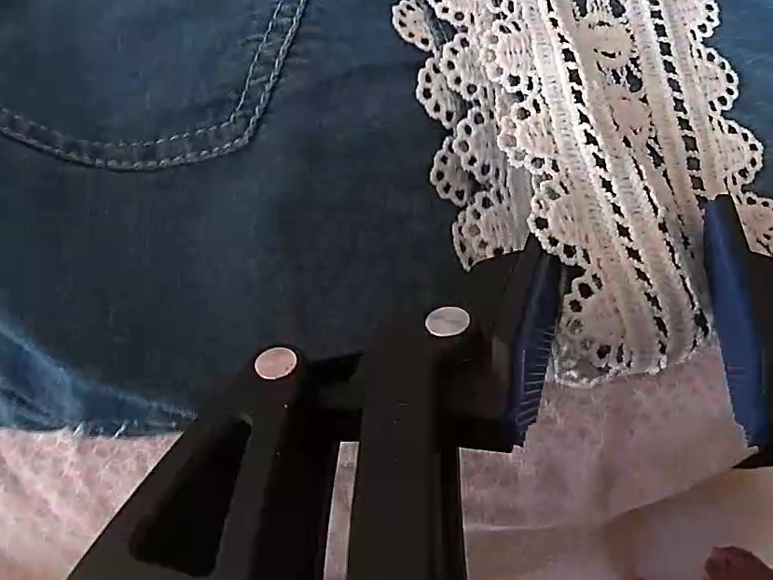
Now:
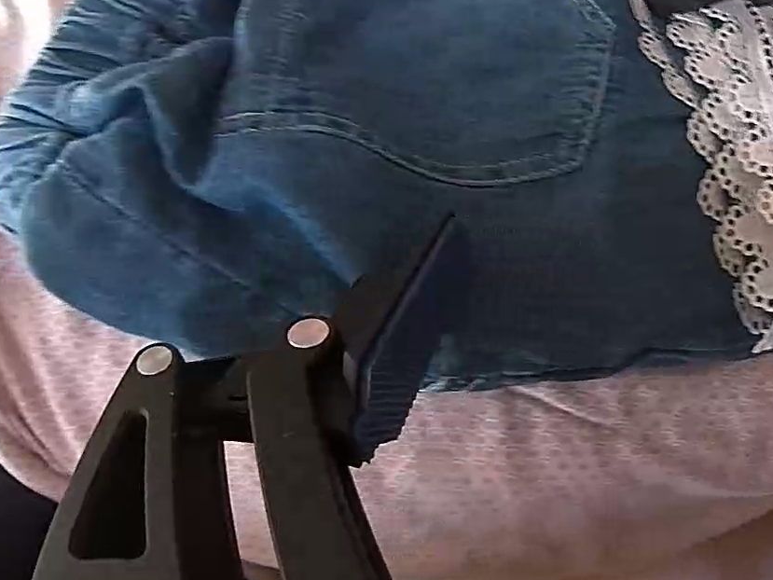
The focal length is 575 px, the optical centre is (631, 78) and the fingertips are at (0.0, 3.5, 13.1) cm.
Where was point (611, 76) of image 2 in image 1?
[306, 18]
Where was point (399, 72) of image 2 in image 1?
[61, 28]
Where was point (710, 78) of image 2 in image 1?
[459, 11]
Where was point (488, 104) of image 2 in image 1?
[154, 66]
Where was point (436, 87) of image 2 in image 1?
[101, 47]
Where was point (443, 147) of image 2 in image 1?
[93, 124]
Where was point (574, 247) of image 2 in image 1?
[239, 255]
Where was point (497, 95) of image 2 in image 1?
[166, 53]
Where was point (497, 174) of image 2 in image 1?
[149, 155]
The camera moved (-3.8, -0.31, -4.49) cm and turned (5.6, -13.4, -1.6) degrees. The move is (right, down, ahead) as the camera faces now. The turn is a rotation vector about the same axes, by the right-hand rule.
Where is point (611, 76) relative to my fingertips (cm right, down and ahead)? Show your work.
In image 1: (306, 18)
Lens distortion: too large to triangulate
Depth by eye: about 17.6 cm
Right of the camera = (x - centre x) * depth / focal length = (611 - 631) * 17.6 / 575 = -0.6 cm
Down from the camera = (y - centre y) * depth / focal length = (76 - 78) * 17.6 / 575 = -0.1 cm
Offset = (right, down, depth) - fingertips = (-0.6, -0.1, 17.6) - (0.0, 3.5, 13.1) = (-0.6, -3.6, 4.5) cm
Between the fingers? no
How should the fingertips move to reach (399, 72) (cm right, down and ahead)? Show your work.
In image 1: (61, 28)
Lens distortion: too large to triangulate
Depth by eye: about 15.0 cm
Right of the camera: about -6.4 cm
Down from the camera: about -0.2 cm
Offset = (right, down, depth) - fingertips = (-6.4, -0.2, 15.0) - (0.0, 3.5, 13.1) = (-6.4, -3.7, 1.9) cm
Between the fingers? no
